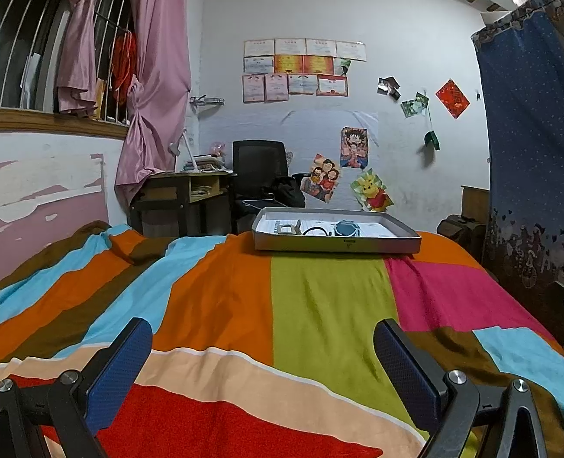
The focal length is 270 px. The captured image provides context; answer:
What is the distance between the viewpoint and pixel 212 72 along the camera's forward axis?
2183 millimetres

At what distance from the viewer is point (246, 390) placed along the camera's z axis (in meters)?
0.251

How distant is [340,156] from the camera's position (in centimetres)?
229.2

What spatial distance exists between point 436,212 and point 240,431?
8.743 ft

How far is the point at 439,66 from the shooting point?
2.019 m

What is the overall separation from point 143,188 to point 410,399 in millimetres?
1415

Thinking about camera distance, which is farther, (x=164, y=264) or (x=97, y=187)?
(x=97, y=187)

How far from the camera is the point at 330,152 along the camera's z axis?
2290 mm

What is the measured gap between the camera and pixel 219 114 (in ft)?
7.449

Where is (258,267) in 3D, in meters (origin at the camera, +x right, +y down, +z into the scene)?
(-0.043, 0.070, 0.475)

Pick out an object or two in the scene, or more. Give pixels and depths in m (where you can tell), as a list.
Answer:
- pink peeling wall [8, 220]
- dark bangle [314, 230]
- round blue-grey case [346, 228]: 0.551 m
- small pale holder [287, 228]

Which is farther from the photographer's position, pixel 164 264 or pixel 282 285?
pixel 164 264

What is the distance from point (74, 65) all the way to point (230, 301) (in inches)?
41.08

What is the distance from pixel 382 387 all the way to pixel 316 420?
11.0 cm

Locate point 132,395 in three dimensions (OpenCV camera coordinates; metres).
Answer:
(-0.161, 0.180, 0.214)

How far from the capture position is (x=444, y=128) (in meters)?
2.150

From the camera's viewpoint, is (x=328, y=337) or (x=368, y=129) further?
(x=368, y=129)

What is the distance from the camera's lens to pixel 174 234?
4.496ft
